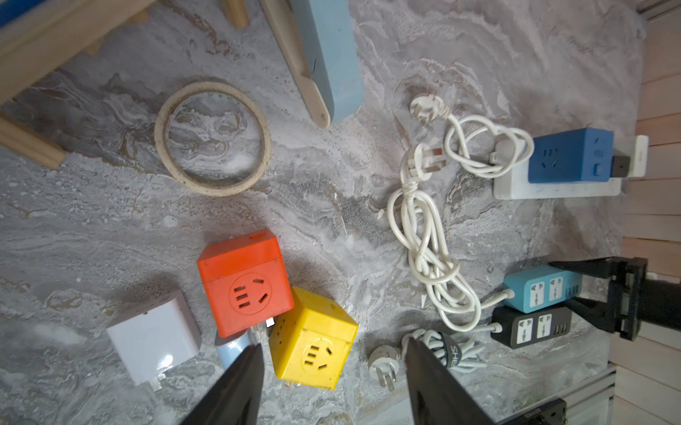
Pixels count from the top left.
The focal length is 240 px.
1. In this picture, how far from the camera is the plug seen at (384, 366), in meters? Round it. Answer in JSON.
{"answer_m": 0.27}
2. teleop here, will the plug seen at (384, 366) fit between the pads at 0.02 m open? Answer in JSON.
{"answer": false}
3. Nearer to camera: the orange cube seen at (242, 269), or the blue cube seen at (573, 155)? Answer in JSON.
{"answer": "orange cube"}
